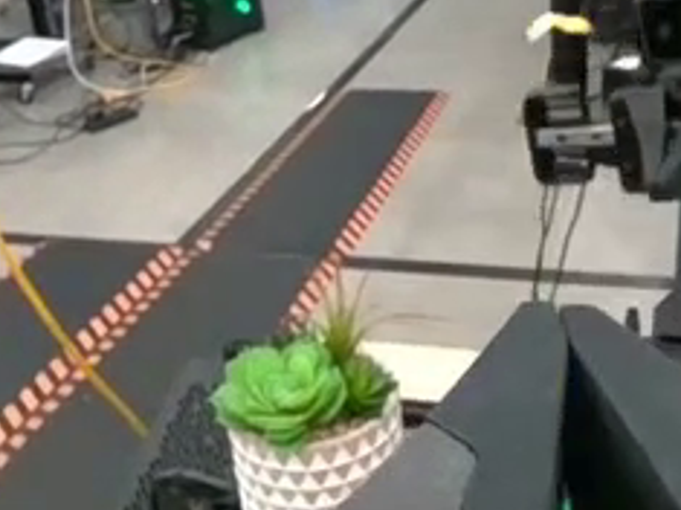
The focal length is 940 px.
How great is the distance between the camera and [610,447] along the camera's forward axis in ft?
0.255

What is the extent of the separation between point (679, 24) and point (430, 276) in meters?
2.385

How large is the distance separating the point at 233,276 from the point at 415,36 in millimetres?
2458

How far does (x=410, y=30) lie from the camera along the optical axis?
507.3cm

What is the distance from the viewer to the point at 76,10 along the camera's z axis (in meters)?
5.059

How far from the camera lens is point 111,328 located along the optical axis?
9.175 ft

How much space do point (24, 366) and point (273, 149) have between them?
149.9cm

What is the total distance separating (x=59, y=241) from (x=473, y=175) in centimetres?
145.2

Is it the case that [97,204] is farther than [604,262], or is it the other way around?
[97,204]

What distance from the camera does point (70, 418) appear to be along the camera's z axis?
2.421 m

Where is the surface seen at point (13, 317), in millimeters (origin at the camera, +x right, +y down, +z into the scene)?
(-934, 174, 2891)

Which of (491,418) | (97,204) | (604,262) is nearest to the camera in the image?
(491,418)

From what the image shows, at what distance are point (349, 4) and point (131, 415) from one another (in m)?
3.828

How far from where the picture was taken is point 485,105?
404.3cm

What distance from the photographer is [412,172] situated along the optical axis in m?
3.516

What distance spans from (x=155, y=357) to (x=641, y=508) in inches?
104.05

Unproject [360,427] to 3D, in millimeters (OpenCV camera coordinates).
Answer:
(18, 126, 706)

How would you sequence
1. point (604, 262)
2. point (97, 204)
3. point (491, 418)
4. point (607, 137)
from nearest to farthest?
point (491, 418), point (607, 137), point (604, 262), point (97, 204)

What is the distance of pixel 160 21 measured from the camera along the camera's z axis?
5.271 m

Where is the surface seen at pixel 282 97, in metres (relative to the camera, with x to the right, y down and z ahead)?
(-0.252, -0.729, 4.342)

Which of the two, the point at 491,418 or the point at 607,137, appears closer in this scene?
the point at 491,418

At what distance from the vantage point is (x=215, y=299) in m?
2.875
